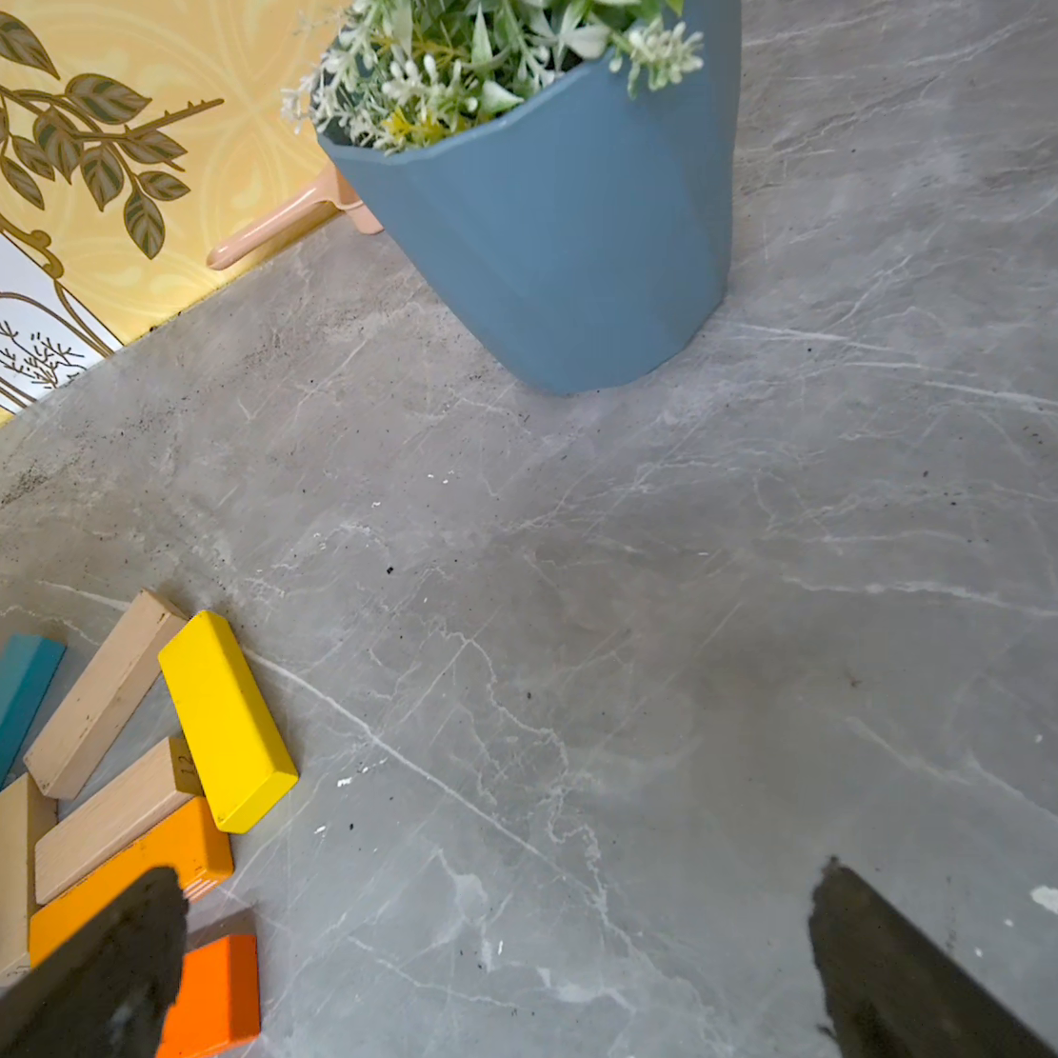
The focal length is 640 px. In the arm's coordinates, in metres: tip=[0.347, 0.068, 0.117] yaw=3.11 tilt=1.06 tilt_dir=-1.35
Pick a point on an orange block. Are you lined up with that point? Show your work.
Orange block: pixel (211, 1019)
Spot straight below the gripper: (649, 930)
Offset right in the image ≈ -0.143 m
Offset up in the image ≈ -0.025 m
Image right, in the arm's axes = (cos(yaw), sin(yaw)) = (cos(3.11), sin(3.11)) = (-1.000, 0.032)
Image up, in the arm's axes = (-sin(yaw), cos(yaw)) = (-0.032, -1.000)
Move = offset right · image right + offset up · image up = -0.143 · (-1.000, 0.032) + (-0.025) · (-0.032, -1.000) = (0.144, 0.020) m
Target = tip + move = (0.347, 0.068) + (0.144, 0.020) = (0.491, 0.088) m
Length of the move = √(0.144² + 0.020²) = 0.145 m
Lined up (within 0.02 m)? 0.145 ≥ 0.02, so no
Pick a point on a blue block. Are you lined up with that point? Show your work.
Blue block: pixel (14, 689)
Spot straight below the gripper: (649, 930)
Offset right in the image ≈ -0.307 m
Offset up in the image ≈ 0.099 m
Image right, in the arm's axes = (cos(yaw), sin(yaw)) = (cos(3.11), sin(3.11)) = (-1.000, 0.032)
Image up, in the arm's axes = (-sin(yaw), cos(yaw)) = (-0.032, -1.000)
Move = offset right · image right + offset up · image up = -0.307 · (-1.000, 0.032) + 0.099 · (-0.032, -1.000) = (0.304, -0.109) m
Target = tip + move = (0.347, 0.068) + (0.304, -0.109) = (0.651, -0.041) m
Length of the move = √(0.304² + (-0.109)²) = 0.323 m
Lined up (within 0.02 m)? 0.323 ≥ 0.02, so no
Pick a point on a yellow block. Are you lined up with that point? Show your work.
Yellow block: pixel (244, 765)
Spot straight below the gripper: (649, 930)
Offset right in the image ≈ -0.147 m
Offset up in the image ≈ 0.051 m
Image right, in the arm's axes = (cos(yaw), sin(yaw)) = (cos(3.11), sin(3.11)) = (-1.000, 0.032)
Image up, in the arm's axes = (-sin(yaw), cos(yaw)) = (-0.032, -1.000)
Move = offset right · image right + offset up · image up = -0.147 · (-1.000, 0.032) + 0.051 · (-0.032, -1.000) = (0.145, -0.056) m
Target = tip + move = (0.347, 0.068) + (0.145, -0.056) = (0.492, 0.012) m
Length of the move = √(0.145² + (-0.056)²) = 0.155 m
Lined up (within 0.02 m)? 0.155 ≥ 0.02, so no
